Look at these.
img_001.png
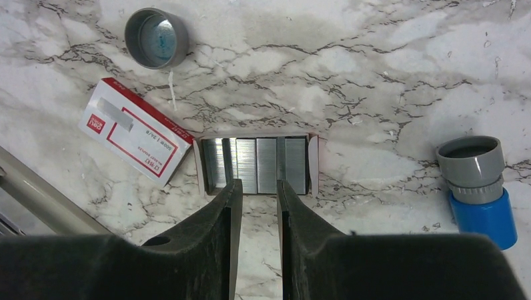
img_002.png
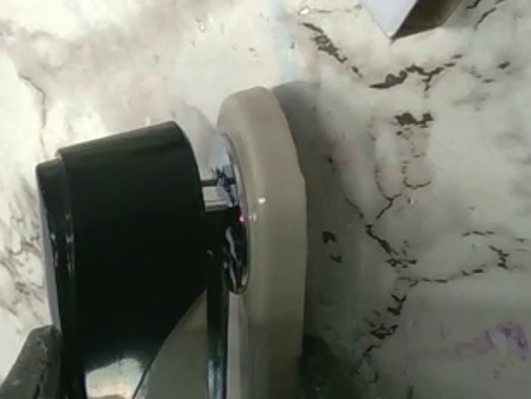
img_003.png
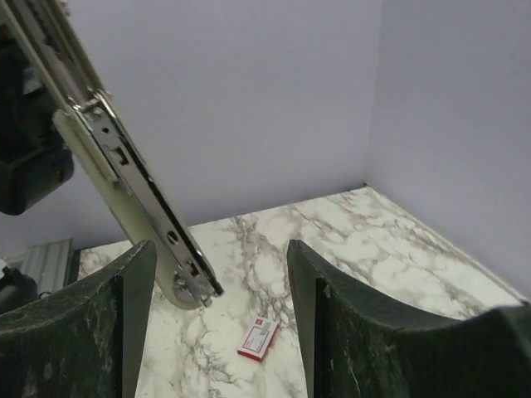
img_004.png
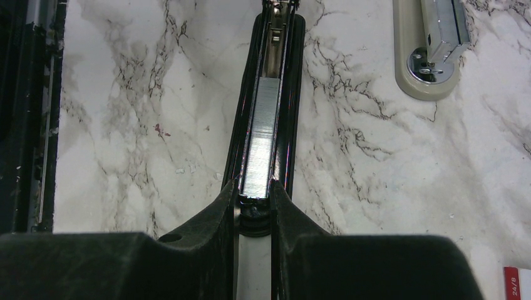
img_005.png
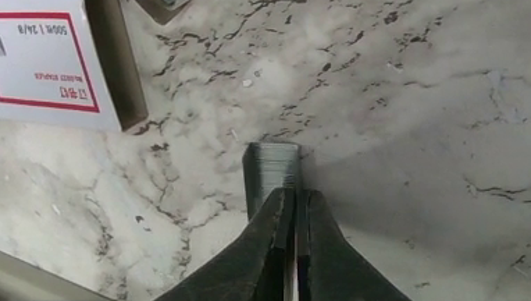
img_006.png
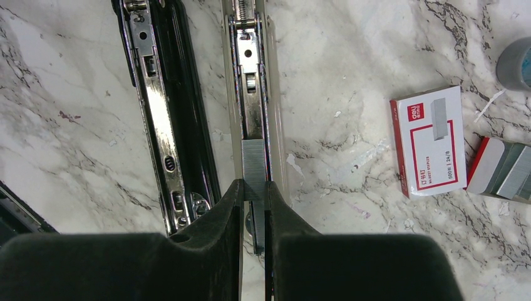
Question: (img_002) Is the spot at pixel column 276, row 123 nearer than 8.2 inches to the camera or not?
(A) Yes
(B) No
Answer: A

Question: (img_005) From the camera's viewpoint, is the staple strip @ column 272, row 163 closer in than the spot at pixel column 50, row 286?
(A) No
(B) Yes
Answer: B

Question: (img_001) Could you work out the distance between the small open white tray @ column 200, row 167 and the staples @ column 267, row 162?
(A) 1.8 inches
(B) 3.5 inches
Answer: A

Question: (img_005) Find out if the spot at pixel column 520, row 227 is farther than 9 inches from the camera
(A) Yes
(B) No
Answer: B

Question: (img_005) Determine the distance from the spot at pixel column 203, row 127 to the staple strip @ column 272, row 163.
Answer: 0.9 inches

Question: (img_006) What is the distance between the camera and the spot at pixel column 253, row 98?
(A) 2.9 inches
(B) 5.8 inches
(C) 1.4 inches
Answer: B

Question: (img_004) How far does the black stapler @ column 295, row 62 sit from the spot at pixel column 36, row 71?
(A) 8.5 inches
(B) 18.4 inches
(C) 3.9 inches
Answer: A

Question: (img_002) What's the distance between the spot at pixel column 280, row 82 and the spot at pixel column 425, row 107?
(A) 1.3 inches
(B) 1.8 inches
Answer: A

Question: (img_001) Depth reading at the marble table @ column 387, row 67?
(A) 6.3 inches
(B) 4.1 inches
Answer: A

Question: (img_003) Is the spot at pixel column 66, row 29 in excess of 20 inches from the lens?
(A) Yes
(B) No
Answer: B

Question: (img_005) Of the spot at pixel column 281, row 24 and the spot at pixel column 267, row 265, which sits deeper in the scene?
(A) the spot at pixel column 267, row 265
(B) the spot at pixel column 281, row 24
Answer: B

